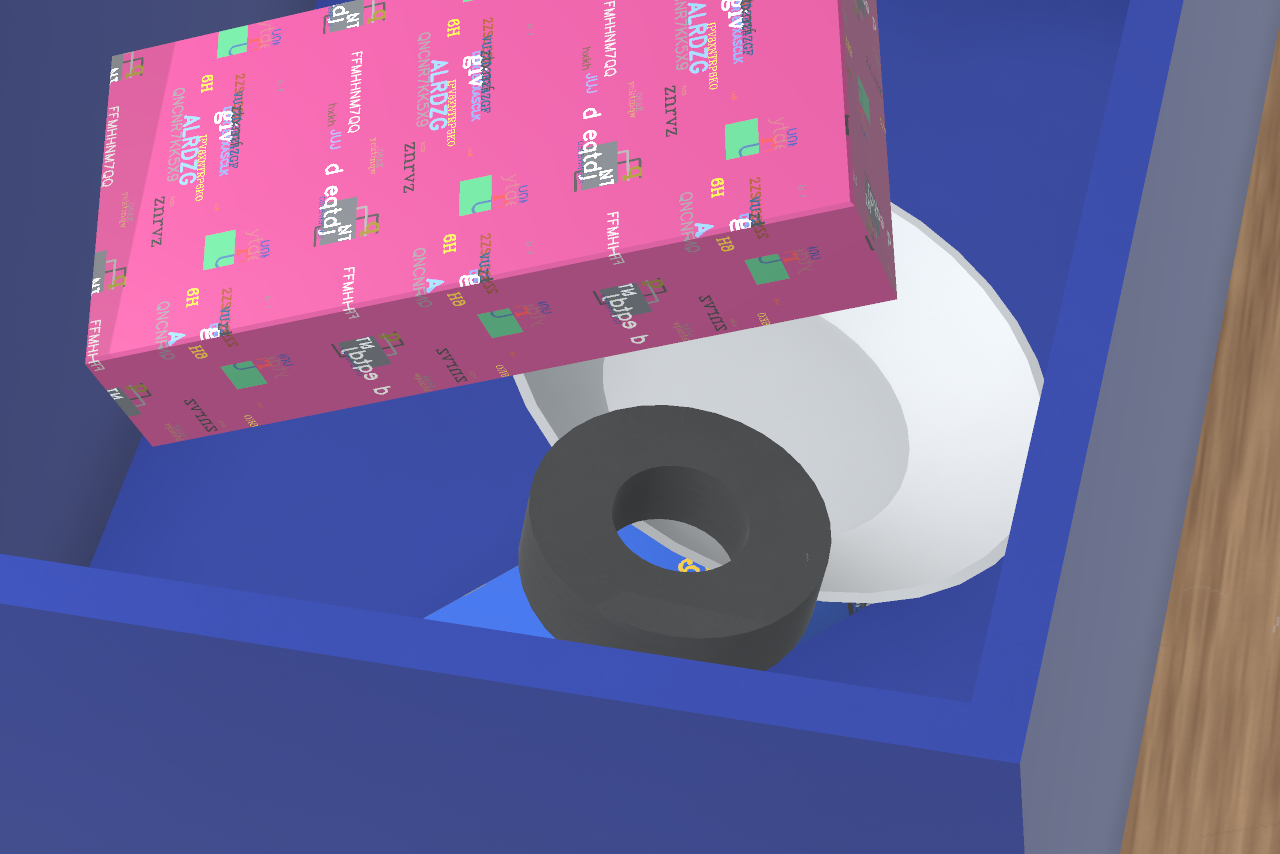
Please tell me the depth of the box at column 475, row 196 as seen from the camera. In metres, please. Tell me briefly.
That's 0.744m.
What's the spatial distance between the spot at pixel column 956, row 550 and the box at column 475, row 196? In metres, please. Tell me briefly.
Roughly 0.173m in a straight line.
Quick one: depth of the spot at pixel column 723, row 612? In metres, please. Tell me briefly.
Somewhere near 0.771m.
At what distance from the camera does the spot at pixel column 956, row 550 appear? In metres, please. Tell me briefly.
0.848m or so.
